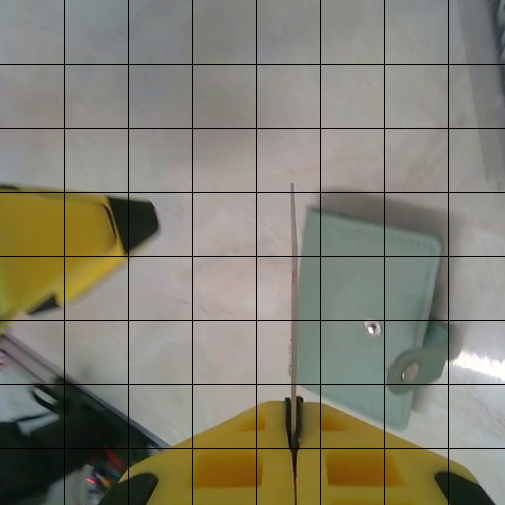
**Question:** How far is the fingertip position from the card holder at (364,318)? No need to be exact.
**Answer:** That's about 131 mm.

